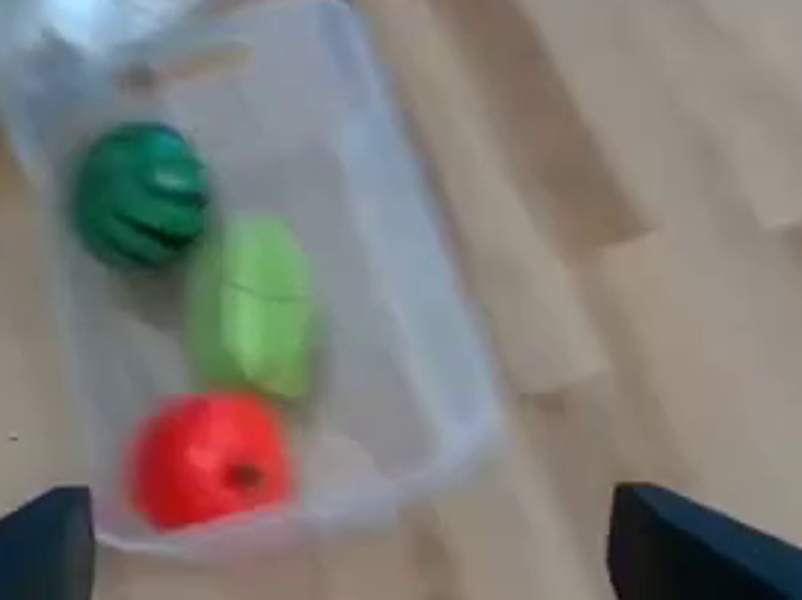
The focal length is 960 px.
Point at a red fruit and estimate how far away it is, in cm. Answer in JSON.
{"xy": [211, 471], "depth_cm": 33.0}
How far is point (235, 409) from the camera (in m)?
0.341
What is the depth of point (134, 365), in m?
0.407
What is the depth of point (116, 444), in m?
0.395
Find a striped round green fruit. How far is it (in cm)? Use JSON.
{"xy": [140, 199], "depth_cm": 37.2}
